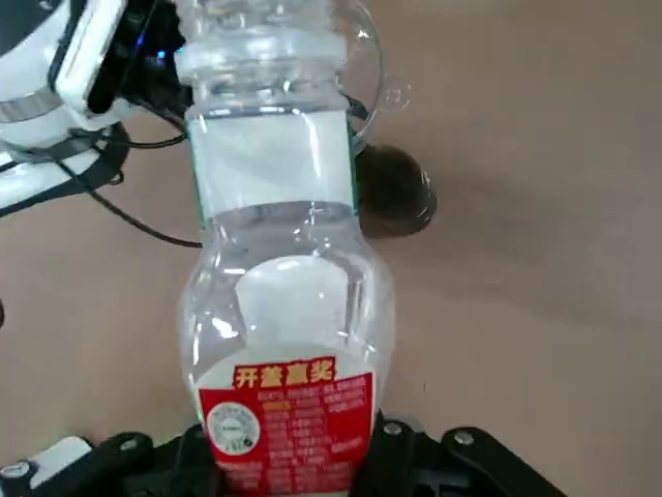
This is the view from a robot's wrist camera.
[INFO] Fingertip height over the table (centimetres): 41.6
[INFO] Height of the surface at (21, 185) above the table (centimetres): 32.4
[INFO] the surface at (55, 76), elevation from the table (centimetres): 39.8
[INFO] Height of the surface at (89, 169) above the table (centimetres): 29.6
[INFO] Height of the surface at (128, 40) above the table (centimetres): 38.2
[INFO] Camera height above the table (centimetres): 56.2
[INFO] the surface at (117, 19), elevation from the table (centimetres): 39.3
